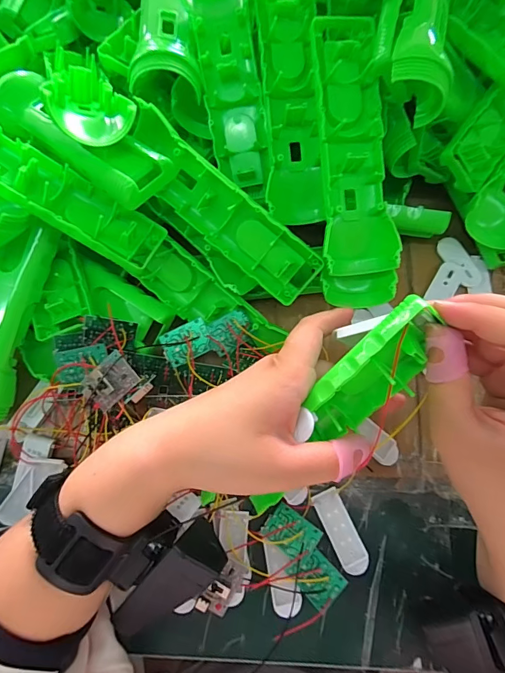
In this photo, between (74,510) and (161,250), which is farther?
(161,250)

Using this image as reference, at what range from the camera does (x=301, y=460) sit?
0.18 metres

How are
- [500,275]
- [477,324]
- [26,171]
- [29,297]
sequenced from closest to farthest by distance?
[477,324]
[26,171]
[29,297]
[500,275]

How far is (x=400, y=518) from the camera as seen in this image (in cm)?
28.6

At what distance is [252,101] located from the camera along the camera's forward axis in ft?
0.93

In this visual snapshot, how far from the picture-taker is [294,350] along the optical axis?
0.20 metres

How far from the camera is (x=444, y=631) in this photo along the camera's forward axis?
20.6 cm

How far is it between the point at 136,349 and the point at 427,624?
0.797ft

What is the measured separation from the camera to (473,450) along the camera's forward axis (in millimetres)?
181

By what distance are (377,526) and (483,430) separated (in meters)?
0.14

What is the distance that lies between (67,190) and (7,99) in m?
0.10

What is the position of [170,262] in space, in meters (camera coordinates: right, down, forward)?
(-0.062, -0.056, 0.295)

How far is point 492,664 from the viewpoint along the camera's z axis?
20.7 cm

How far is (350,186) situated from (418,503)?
0.779 feet

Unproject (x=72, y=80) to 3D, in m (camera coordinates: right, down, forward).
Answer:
(-0.125, -0.178, 0.268)

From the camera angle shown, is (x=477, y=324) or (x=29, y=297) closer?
(x=477, y=324)

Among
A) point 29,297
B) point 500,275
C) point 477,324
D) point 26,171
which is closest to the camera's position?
point 477,324

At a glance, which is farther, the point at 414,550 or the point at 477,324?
the point at 414,550

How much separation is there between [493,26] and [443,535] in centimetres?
37.9

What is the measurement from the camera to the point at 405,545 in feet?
0.92

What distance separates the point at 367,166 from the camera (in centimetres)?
26.4

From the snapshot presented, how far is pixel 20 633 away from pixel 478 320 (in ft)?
0.87

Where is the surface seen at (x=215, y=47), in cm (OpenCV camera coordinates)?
(-2.7, -21.1, 28.1)
